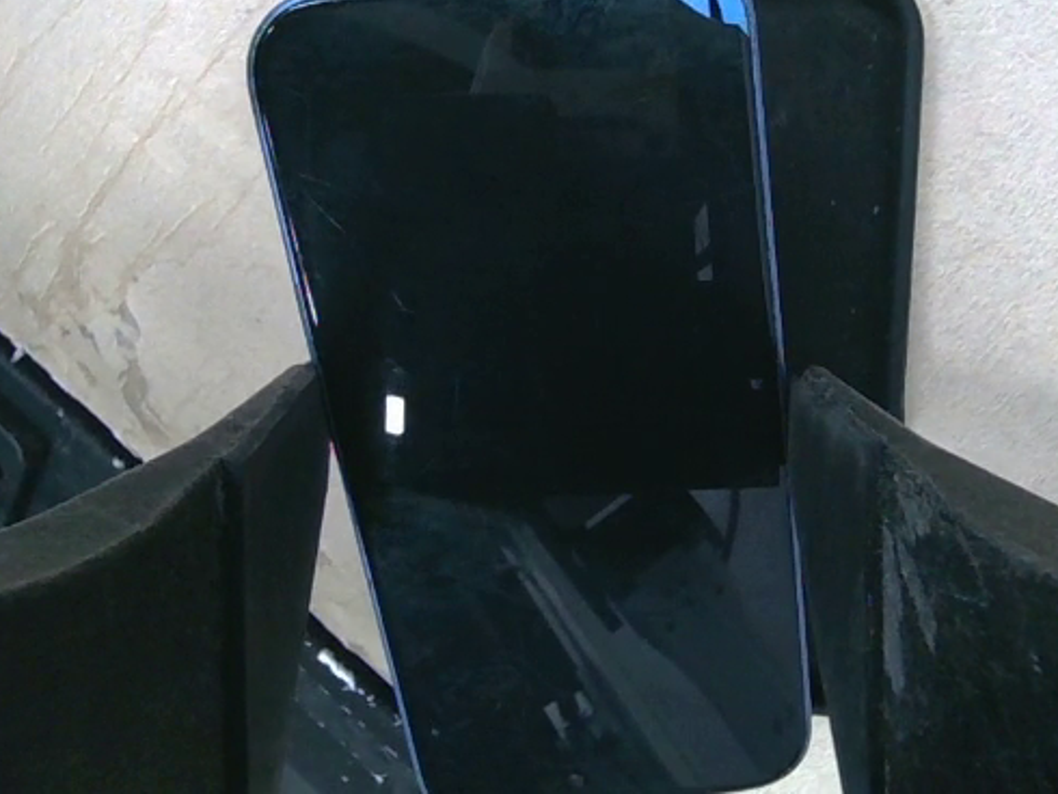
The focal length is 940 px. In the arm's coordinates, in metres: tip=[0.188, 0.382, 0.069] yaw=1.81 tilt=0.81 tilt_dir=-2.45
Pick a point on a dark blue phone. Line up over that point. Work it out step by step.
Dark blue phone: pixel (512, 113)
Where the gripper would land: (562, 387)
Gap right in the image ≈ -0.001 m
Gap up in the image ≈ 0.042 m
Image right, in the arm's axes = (cos(yaw), sin(yaw)) = (cos(1.81), sin(1.81)) = (-0.237, 0.972)
Image up, in the arm's axes = (-sin(yaw), cos(yaw)) = (-0.972, -0.237)
Move = gap right · image right + gap up · image up = -0.001 · (-0.237, 0.972) + 0.042 · (-0.972, -0.237) = (-0.041, -0.011) m
New position = tip + move = (0.188, 0.382) + (-0.041, -0.011) = (0.147, 0.371) m
Length of the move = √((-0.041)² + (-0.011)²) = 0.042 m
Lined up already (within 0.02 m)? 0.042 ≥ 0.02, so no
